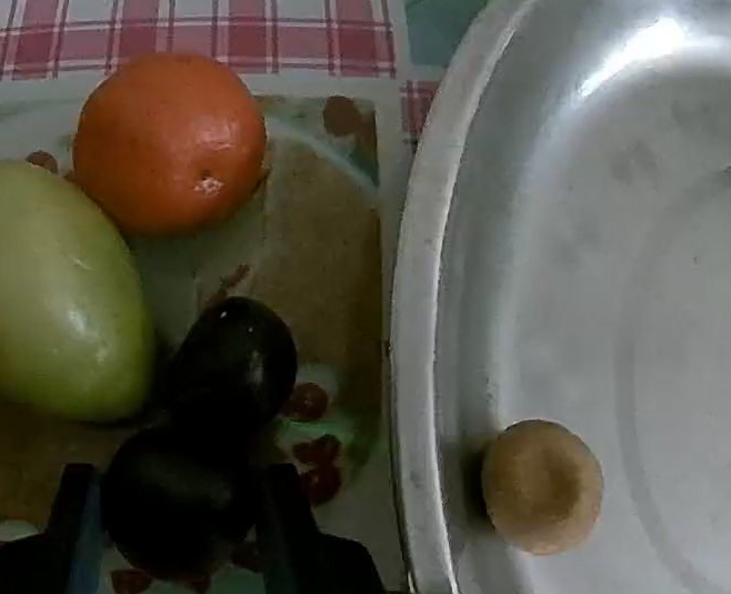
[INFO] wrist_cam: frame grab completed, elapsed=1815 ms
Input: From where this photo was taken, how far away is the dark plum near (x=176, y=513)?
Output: 10.7 cm
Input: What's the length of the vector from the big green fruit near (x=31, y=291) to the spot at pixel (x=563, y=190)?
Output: 11.5 cm
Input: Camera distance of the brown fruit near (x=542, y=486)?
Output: 12.0 cm
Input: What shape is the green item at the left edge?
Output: It looks like a smooth oval, partly cut off by the edge of the photo.
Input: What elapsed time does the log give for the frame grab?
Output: The log gives an elapsed time of 1815 ms.
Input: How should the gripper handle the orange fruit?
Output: Close the fingers gently around its sides so the skin isn't bruised or punctured.
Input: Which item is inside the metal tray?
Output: The round brown one
